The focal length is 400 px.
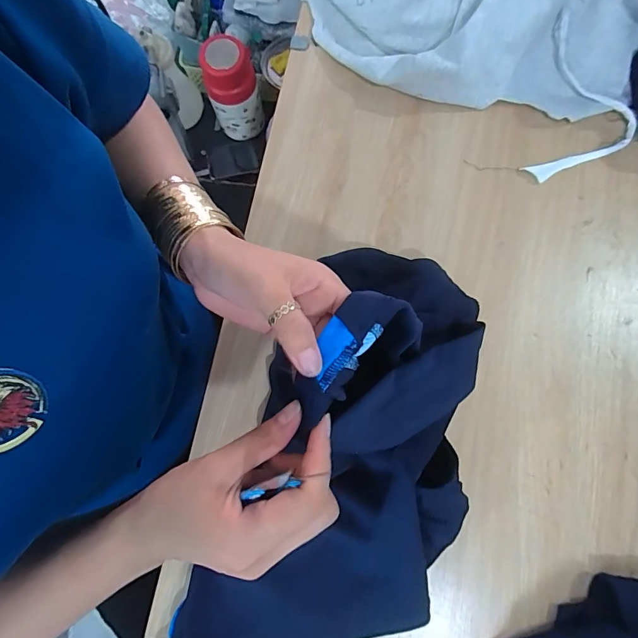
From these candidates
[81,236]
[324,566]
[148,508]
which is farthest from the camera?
[324,566]

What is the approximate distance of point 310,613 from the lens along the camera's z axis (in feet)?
1.230

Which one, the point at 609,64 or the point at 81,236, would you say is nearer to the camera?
the point at 81,236

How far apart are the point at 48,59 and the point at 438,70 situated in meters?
0.377

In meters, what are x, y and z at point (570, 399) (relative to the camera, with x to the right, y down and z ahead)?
(0.268, 0.085, 0.426)

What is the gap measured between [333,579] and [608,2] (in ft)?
2.136

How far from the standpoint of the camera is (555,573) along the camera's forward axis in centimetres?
39.6

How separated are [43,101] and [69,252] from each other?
0.071 m

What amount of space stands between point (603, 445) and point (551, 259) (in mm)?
204

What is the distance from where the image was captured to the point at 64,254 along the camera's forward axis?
18.5cm

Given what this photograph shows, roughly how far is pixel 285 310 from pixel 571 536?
39.6cm

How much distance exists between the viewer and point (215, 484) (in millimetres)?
211

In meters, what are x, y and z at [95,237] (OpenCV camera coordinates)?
(-0.110, -0.040, 0.196)

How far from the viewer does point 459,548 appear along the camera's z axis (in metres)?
0.398

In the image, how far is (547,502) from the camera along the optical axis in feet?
1.334

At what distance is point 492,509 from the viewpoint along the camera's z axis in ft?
1.327

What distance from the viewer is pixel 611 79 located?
0.468 metres

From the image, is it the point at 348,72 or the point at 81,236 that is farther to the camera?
the point at 348,72

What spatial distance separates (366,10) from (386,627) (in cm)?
66.3

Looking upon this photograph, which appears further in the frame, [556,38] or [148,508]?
[556,38]

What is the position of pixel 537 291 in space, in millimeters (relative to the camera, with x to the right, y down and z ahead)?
(244, -31, 444)

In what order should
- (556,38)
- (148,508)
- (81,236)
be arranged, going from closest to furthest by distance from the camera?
(81,236) < (148,508) < (556,38)

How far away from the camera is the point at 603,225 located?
456 mm
